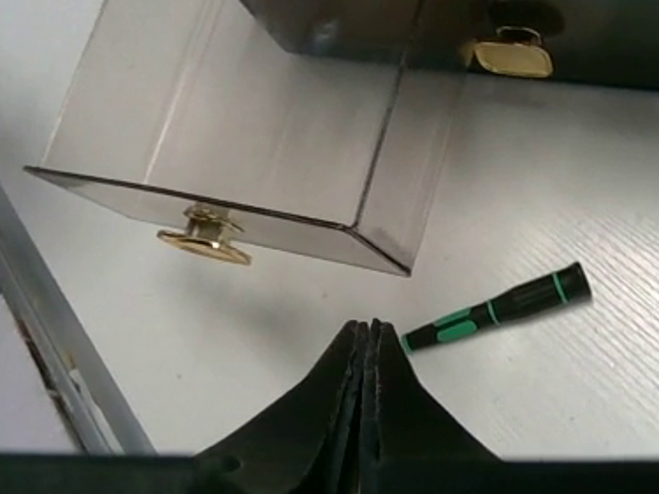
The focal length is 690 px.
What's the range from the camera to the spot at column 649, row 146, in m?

0.336

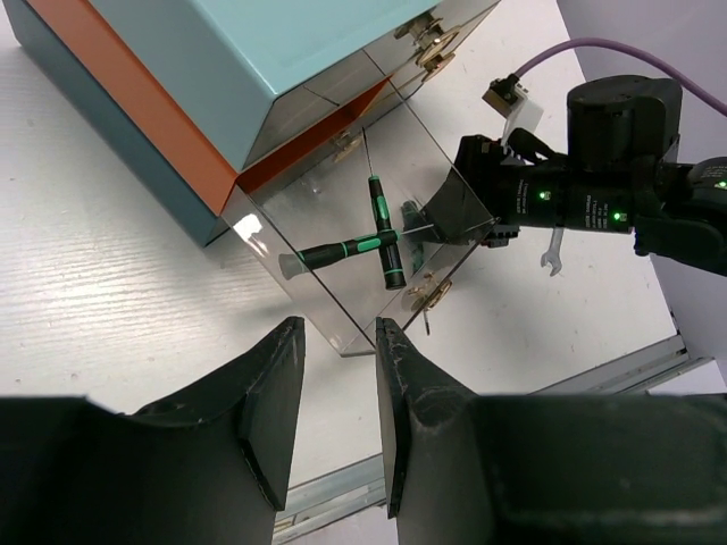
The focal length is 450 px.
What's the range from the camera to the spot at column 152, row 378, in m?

0.356

